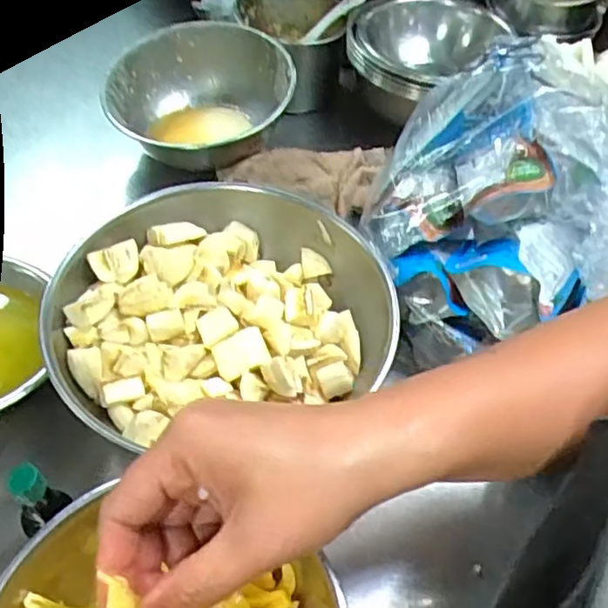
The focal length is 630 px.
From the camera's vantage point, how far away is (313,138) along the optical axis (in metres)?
0.657

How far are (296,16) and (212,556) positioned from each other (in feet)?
2.011

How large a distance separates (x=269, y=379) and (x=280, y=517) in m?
0.157

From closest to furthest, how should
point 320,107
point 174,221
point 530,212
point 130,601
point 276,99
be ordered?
1. point 130,601
2. point 530,212
3. point 174,221
4. point 276,99
5. point 320,107

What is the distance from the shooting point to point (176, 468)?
239 millimetres

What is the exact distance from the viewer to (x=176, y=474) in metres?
0.240

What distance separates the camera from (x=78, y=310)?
1.301ft

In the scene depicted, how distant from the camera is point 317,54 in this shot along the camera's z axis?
612 mm

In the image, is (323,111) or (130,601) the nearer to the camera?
(130,601)

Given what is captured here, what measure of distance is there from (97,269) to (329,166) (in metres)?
0.244

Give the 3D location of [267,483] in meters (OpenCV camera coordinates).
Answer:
(-0.014, 0.068, 0.238)

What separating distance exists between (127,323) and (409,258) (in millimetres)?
199

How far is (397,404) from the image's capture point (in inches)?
10.78

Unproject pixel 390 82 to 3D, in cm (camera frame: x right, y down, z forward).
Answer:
(7.9, -20.1, 56.7)

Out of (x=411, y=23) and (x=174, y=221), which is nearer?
(x=174, y=221)

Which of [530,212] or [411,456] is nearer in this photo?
[411,456]

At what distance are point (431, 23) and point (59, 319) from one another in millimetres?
481

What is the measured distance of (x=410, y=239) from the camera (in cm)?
44.3

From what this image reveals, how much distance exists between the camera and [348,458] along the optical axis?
0.248 meters

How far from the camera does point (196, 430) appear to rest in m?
0.244

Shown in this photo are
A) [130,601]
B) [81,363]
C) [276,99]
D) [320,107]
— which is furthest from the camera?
[320,107]

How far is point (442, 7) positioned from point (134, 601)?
62.7 centimetres

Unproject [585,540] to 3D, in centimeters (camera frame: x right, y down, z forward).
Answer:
(9.8, 8.3, 21.8)
